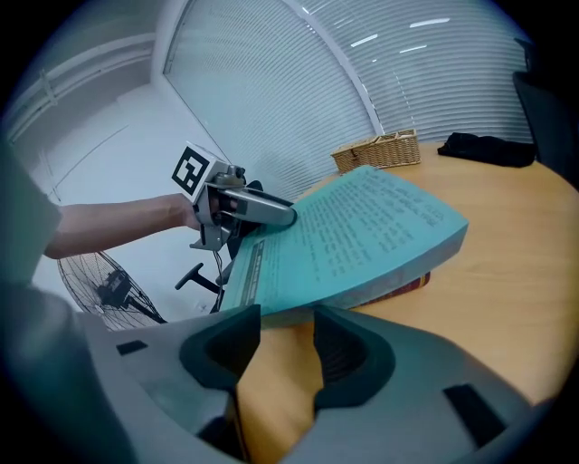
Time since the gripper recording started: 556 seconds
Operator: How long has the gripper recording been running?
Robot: 556 seconds
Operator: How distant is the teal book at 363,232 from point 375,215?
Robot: ~0.019 metres
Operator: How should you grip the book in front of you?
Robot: Firmly by its edge, without bending the pages.
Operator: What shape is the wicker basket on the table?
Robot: Roughly rectangular
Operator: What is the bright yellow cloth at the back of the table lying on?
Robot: The cloth is black, and it's on the wooden table.
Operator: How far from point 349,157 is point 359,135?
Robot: ~0.235 metres
